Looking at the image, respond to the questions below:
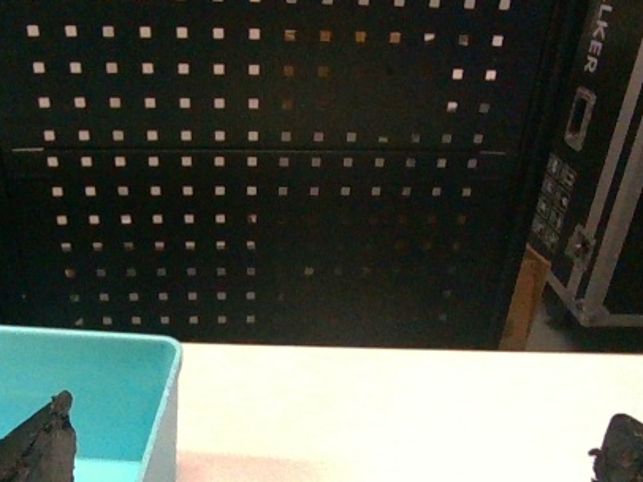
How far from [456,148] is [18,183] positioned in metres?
0.52

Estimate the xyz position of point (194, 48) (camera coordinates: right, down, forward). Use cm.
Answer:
(-13.5, -20.3, 67.4)

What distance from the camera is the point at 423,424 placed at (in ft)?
1.54

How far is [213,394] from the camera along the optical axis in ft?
1.57

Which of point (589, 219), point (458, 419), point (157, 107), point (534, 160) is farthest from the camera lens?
point (589, 219)

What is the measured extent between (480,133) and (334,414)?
426 mm

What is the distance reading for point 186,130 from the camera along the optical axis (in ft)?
2.35

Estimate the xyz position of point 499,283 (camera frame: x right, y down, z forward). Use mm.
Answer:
(236, 57, 861)

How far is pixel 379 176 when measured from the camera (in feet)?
2.54

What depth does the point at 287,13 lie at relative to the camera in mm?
670

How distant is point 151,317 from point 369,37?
1.451 feet

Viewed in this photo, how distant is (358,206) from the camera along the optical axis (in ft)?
2.59

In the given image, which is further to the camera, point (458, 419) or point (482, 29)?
point (482, 29)

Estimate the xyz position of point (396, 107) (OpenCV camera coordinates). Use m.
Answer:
(0.084, -0.151, 0.735)

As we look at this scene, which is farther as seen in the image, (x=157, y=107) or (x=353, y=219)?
(x=353, y=219)

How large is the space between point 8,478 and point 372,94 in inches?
26.94

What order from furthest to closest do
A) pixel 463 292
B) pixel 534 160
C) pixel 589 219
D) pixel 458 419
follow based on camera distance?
pixel 589 219 > pixel 463 292 > pixel 534 160 > pixel 458 419

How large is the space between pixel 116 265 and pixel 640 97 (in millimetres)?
1214

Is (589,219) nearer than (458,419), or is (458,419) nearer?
(458,419)

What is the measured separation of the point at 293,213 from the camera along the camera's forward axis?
30.79 inches

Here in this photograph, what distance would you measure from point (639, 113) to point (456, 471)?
4.168ft

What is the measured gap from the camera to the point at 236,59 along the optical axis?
27.00 inches

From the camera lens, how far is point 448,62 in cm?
71.8
